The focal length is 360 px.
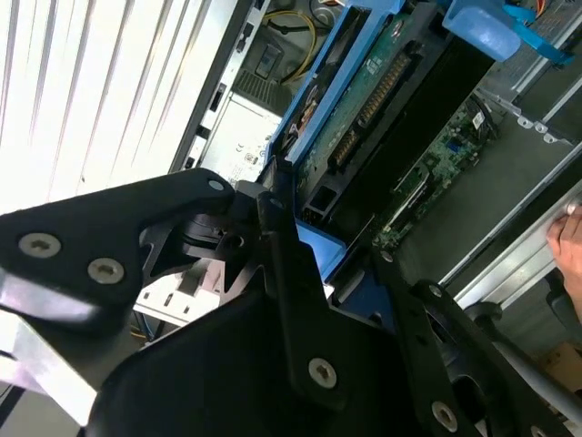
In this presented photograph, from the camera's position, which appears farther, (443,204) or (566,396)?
(566,396)

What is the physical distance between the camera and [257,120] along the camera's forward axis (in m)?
0.34

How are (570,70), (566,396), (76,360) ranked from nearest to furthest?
(76,360) → (570,70) → (566,396)

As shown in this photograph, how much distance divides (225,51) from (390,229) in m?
0.38

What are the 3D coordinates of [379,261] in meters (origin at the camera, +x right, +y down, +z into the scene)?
(0.030, 0.015, 0.121)

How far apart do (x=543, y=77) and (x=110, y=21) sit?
479 millimetres

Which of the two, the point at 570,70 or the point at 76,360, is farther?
the point at 570,70

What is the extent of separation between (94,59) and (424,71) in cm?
48.3

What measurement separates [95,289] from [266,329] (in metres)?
0.03

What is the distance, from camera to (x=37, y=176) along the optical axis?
548 millimetres

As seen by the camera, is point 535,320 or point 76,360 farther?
point 535,320

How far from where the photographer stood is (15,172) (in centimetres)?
54.5

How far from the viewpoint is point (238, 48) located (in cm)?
29.4

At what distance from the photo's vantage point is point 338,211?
5.16 inches

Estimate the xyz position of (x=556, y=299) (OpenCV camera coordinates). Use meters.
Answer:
(0.548, 0.170, 0.729)

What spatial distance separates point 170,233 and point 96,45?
46.5cm

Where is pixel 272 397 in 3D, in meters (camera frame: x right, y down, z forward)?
(-0.003, 0.032, 0.064)

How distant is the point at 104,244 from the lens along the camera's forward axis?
0.235ft

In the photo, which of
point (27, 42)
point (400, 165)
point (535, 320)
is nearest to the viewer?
point (400, 165)

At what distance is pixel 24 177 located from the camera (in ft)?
1.80

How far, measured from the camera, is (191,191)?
0.10m

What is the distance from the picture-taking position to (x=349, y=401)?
6.3cm

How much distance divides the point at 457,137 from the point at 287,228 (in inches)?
18.04
